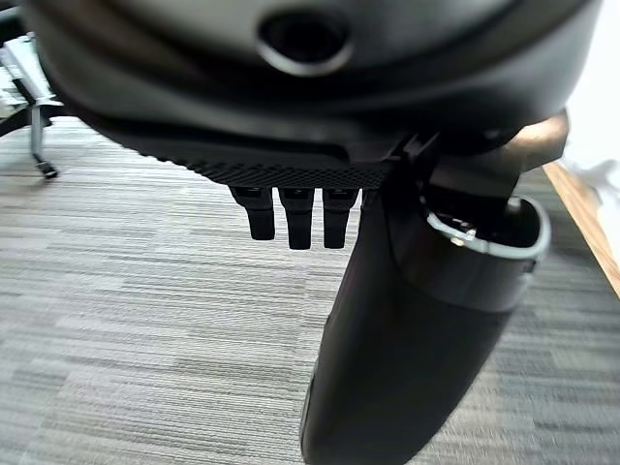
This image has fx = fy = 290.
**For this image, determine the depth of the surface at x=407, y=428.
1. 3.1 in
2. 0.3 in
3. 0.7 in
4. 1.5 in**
1.

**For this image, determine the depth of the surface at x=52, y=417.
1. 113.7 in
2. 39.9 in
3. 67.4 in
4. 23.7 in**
4.

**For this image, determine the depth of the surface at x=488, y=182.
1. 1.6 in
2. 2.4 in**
2.

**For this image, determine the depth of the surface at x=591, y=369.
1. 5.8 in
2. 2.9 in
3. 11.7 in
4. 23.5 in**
4.

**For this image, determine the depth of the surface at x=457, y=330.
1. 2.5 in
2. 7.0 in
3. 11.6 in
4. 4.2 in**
1.

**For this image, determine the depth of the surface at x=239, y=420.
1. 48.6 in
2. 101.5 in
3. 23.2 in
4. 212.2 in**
3.

